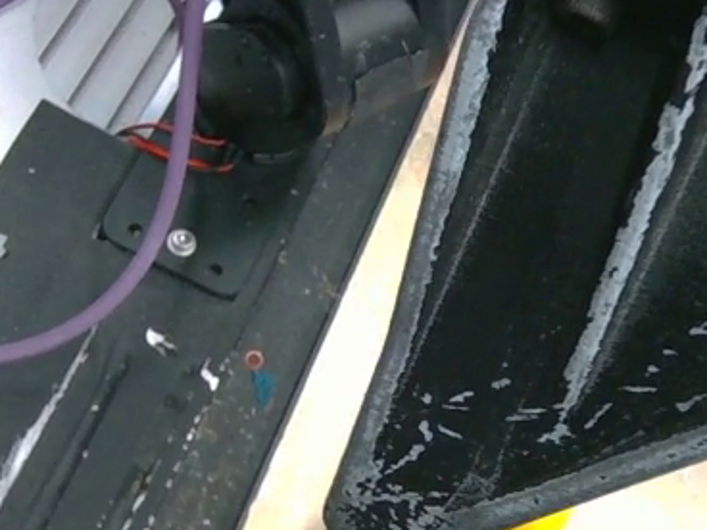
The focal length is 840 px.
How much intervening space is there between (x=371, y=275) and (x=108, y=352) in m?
0.139

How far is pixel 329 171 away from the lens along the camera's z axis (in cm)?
48.2

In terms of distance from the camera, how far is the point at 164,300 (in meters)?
0.425

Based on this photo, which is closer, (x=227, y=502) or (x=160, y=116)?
(x=227, y=502)

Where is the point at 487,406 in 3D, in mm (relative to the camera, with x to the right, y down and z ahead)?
(16, 17, 100)

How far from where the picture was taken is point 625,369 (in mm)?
91

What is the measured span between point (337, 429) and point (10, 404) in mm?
147

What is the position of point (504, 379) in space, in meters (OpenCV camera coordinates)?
(0.018, 0.014, 0.098)

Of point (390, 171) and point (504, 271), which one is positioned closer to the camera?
point (504, 271)

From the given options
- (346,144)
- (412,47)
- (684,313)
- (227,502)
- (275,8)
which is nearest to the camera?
(684,313)

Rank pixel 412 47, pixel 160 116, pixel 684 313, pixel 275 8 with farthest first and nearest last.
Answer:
pixel 160 116, pixel 412 47, pixel 275 8, pixel 684 313

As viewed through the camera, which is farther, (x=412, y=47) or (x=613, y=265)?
(x=412, y=47)

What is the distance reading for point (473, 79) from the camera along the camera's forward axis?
0.091 m

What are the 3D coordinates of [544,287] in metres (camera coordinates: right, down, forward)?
(0.022, 0.002, 0.095)

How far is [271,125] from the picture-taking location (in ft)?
1.230

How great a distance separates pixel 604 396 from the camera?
0.092m

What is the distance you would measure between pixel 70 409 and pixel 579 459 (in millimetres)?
341

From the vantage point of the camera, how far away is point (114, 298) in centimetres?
35.8

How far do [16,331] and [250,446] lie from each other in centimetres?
11.5

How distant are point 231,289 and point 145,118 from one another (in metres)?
0.094

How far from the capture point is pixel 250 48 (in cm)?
34.4

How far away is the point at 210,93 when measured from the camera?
397mm

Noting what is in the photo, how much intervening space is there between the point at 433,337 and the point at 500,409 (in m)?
0.012
